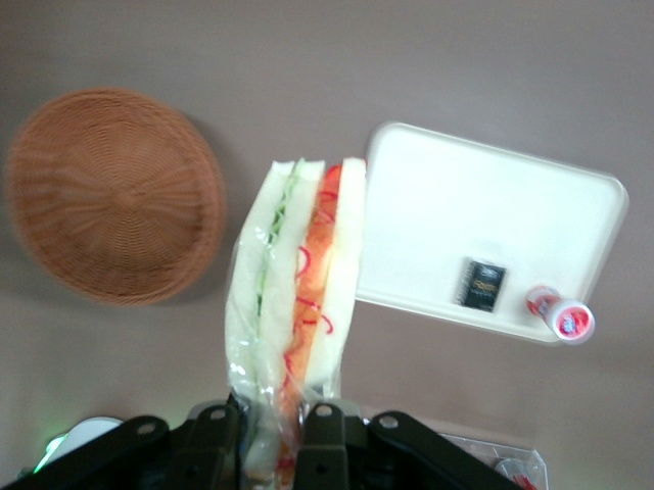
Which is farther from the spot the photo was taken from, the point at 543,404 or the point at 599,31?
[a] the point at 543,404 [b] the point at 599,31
[a]

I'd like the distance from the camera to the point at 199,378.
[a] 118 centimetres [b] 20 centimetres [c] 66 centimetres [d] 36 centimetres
[c]

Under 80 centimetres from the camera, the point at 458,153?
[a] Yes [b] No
[a]

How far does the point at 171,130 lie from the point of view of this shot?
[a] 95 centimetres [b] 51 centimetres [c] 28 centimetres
[b]

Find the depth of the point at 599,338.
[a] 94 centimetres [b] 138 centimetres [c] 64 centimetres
[c]

